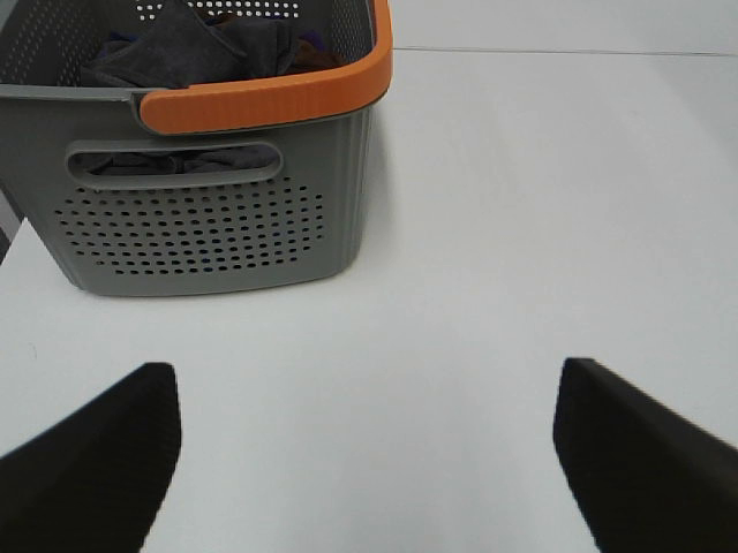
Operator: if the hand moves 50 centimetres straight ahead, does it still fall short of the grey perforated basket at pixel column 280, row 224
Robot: No.
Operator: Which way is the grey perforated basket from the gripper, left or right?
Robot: I'd say left.
